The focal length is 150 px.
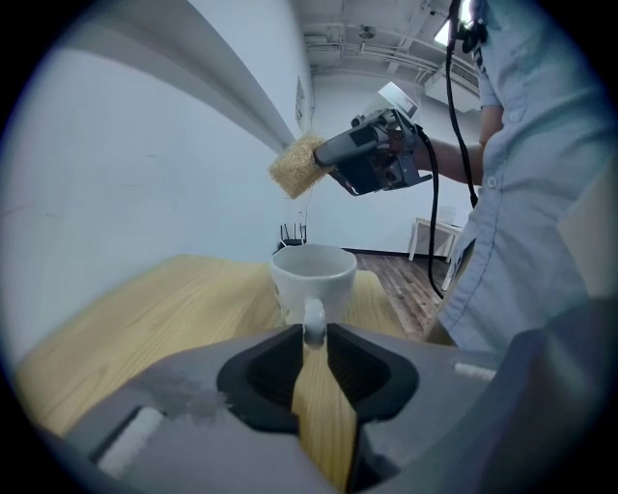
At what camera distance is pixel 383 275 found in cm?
169.9

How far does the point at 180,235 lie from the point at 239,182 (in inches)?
19.14

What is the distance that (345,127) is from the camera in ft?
5.81

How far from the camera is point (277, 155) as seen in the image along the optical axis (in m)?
1.25

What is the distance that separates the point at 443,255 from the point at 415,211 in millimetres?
1049

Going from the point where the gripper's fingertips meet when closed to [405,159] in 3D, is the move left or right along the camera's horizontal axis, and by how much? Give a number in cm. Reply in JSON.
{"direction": "right", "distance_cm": 11.8}

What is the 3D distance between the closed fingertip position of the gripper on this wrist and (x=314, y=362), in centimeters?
8.5

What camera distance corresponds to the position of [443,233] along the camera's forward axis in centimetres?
203.1

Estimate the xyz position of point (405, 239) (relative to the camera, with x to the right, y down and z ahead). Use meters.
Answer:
(1.577, -0.175, 2.223)

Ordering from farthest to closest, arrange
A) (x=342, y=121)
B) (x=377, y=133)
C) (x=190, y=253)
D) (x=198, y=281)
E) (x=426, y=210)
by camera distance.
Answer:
(x=426, y=210) → (x=342, y=121) → (x=190, y=253) → (x=198, y=281) → (x=377, y=133)

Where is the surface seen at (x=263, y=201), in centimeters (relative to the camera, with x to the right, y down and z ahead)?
(-39.3, -39.3, 110.2)

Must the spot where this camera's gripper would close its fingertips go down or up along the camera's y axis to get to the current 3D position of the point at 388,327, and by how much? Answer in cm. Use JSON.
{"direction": "down", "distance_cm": 6.0}

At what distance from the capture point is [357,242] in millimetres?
2341

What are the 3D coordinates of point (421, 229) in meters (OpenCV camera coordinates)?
(1.827, -0.350, 2.087)

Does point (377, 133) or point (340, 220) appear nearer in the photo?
point (377, 133)

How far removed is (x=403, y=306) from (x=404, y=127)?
1.45 m

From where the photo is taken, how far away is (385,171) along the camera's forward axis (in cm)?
18.1

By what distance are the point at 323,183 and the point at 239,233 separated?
65.45 inches

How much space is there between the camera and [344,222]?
2256mm

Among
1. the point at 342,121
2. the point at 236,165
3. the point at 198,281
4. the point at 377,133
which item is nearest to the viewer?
the point at 377,133

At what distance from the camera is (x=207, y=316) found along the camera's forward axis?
0.593ft

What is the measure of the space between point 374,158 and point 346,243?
2.23 metres

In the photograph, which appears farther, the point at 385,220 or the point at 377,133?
the point at 385,220

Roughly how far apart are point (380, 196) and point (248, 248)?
2.03 meters

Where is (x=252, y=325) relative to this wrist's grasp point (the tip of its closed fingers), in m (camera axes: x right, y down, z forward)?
(-0.091, 0.052, 0.072)

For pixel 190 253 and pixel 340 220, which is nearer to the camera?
pixel 190 253

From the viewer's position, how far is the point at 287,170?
0.16m
